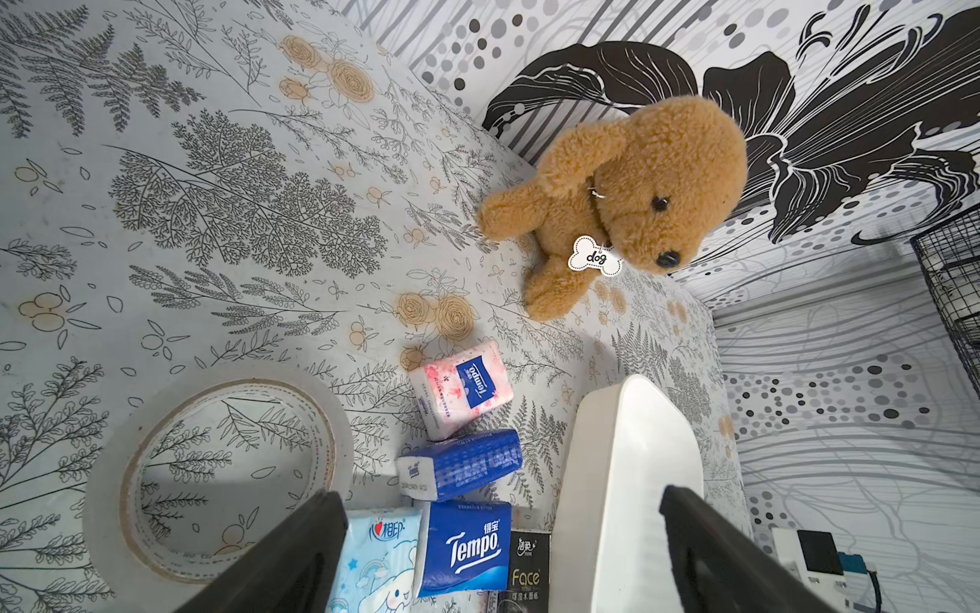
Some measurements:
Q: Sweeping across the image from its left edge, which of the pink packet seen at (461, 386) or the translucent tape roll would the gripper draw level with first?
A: The translucent tape roll.
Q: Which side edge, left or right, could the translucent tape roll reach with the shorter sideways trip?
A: Left.
